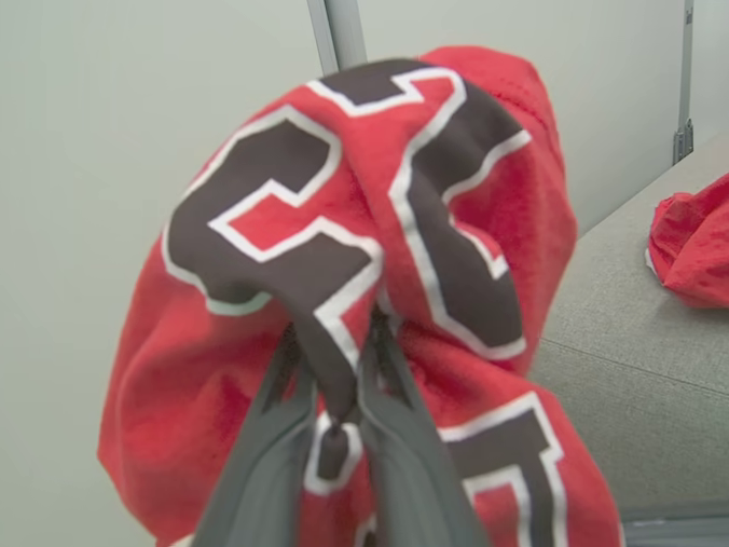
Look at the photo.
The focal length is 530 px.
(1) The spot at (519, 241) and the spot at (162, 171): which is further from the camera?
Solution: The spot at (162, 171)
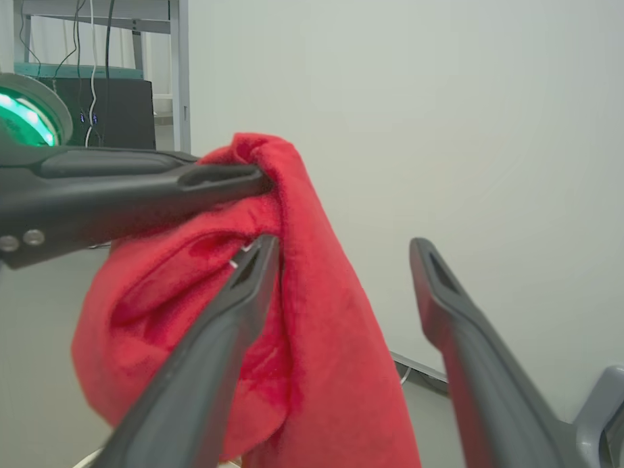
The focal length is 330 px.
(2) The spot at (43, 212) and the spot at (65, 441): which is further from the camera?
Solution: The spot at (65, 441)
